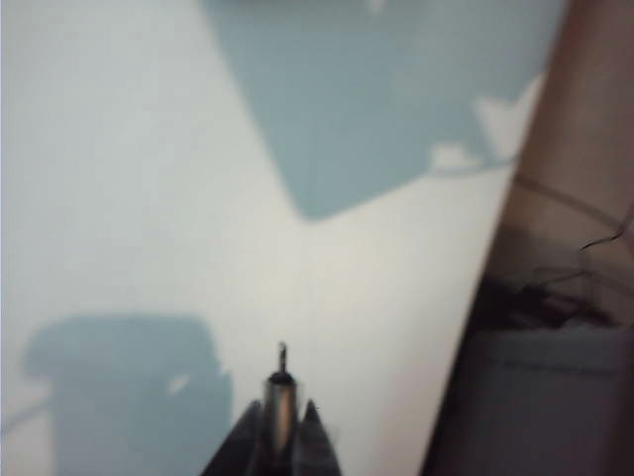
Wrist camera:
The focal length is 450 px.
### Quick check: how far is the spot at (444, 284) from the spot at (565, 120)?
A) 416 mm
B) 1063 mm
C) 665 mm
B

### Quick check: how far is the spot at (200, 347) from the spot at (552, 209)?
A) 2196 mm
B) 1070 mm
B

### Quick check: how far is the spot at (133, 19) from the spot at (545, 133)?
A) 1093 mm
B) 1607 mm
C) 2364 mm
A

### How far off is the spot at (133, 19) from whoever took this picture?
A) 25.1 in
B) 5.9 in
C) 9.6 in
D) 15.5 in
C

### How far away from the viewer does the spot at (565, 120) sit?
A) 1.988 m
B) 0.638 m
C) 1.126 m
C

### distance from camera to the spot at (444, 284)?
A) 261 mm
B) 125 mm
A

